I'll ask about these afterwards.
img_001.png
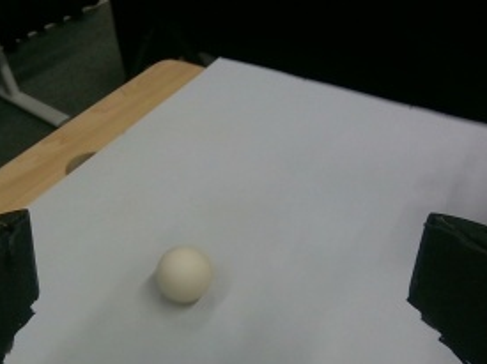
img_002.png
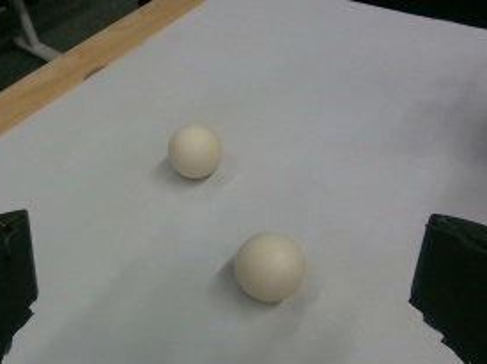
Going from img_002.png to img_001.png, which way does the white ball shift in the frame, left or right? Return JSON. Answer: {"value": "left"}
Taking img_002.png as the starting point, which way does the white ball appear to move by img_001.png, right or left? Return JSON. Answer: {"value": "left"}
